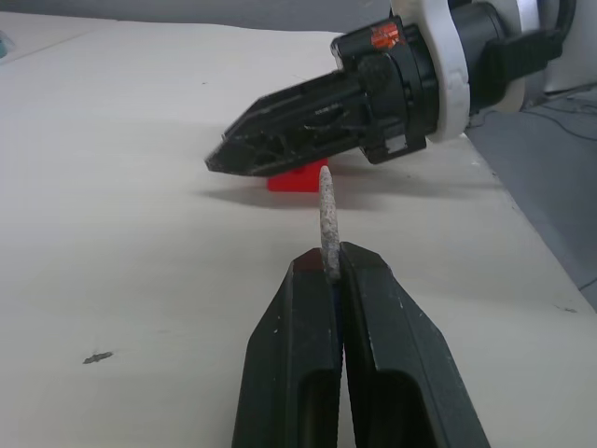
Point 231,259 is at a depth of 0.145 m.
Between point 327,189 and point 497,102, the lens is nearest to point 327,189.
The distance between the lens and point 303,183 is 0.181 m.
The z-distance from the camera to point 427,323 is 0.068 m.
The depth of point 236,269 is 0.141 m.
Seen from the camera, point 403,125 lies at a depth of 0.155 m.
